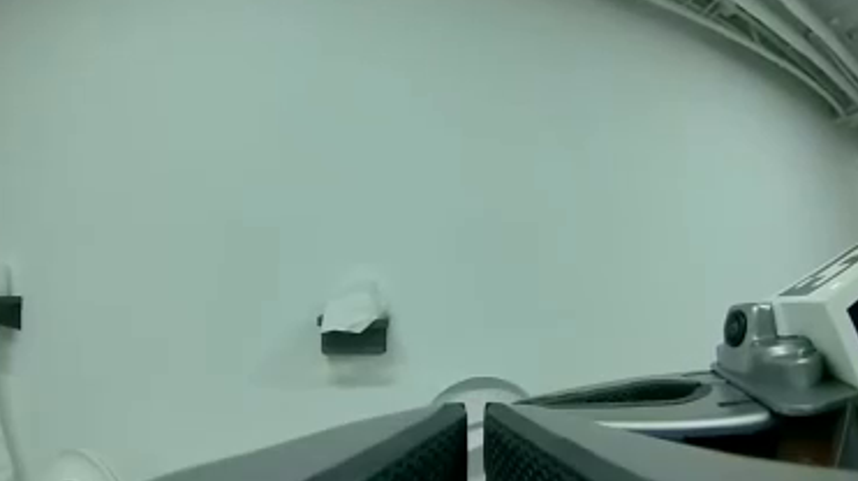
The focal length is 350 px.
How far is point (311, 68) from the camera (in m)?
0.962
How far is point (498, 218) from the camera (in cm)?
107.1
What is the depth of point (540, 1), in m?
1.296
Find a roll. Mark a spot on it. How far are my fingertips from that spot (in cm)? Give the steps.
Where the fingertips would meet: at (492, 388), depth ~ 11.0 cm
Roll: at (354, 322), depth ~ 78.8 cm
Forward = object depth - fingertip depth = 78.8 - 11.0 = 67.8 cm
Right of the fingertips ~ -27.6 cm
Down from the fingertips ~ 17.0 cm
Total distance = sqrt(forward**2 + right**2 + down**2) = sqrt(67.8**2 + (-27.6)**2 + 17.0**2) = 75.2 cm
